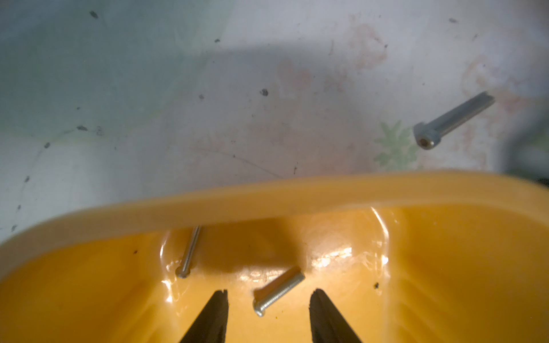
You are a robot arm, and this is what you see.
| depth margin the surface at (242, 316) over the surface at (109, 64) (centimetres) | 2.7 |
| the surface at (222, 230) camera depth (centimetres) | 10.4 |
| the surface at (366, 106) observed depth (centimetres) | 9.3 |
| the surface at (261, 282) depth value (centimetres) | 11.1 |
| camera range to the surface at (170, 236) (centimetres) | 10.4 |
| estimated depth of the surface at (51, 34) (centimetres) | 8.6 |
